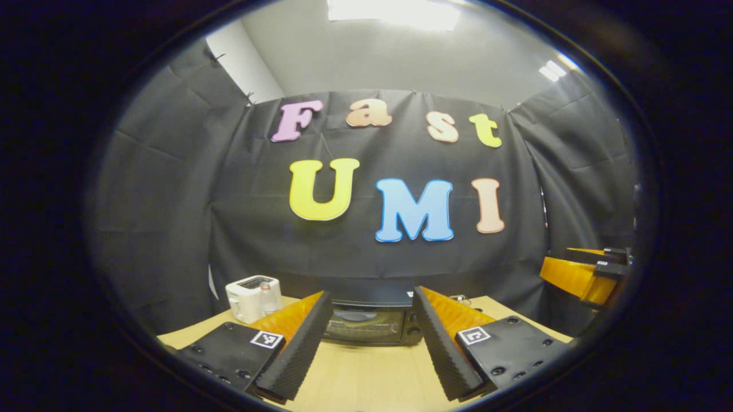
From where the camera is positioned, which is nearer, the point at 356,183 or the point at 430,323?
the point at 430,323

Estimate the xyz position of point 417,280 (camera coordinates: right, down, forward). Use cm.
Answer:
(23.1, 35.9, 75.0)

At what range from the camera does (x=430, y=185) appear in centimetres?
84.5

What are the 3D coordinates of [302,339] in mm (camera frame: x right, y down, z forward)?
(-34, 78, 69)

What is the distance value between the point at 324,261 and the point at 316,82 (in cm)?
249.3

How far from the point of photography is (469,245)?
768mm

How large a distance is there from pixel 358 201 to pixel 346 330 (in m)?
0.607

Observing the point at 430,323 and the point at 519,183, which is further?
the point at 519,183

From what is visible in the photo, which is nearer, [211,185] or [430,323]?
[430,323]

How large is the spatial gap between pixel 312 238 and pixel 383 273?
366 mm

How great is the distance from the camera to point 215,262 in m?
0.761

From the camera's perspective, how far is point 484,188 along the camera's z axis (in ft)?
2.703

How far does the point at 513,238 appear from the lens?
75.4cm

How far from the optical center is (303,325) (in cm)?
8.7

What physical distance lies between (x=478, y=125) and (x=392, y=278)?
3.896 feet

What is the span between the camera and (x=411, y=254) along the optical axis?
0.776 meters

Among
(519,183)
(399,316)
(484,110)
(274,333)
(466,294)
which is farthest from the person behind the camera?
(484,110)

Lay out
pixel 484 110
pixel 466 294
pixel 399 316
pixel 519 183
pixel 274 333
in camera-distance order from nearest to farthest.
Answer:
pixel 274 333, pixel 399 316, pixel 466 294, pixel 519 183, pixel 484 110

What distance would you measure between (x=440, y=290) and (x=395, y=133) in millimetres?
948

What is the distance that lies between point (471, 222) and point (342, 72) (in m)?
2.362

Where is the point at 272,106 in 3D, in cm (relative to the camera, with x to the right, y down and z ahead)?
(-67.6, -85.2, 100.2)

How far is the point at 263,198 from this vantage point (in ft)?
2.755

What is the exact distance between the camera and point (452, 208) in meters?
0.814
